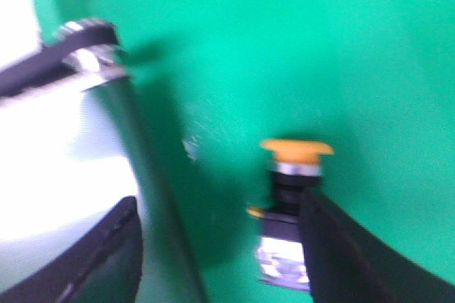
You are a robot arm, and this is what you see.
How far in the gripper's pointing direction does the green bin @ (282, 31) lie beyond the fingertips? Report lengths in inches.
5.7 inches

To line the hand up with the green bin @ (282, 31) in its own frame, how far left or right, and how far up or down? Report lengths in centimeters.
right by 3.6 centimeters and up by 3.6 centimeters

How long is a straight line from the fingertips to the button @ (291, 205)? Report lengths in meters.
0.101 meters

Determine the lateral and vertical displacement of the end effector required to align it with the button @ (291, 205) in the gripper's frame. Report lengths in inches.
right by 1.5 inches and down by 1.9 inches

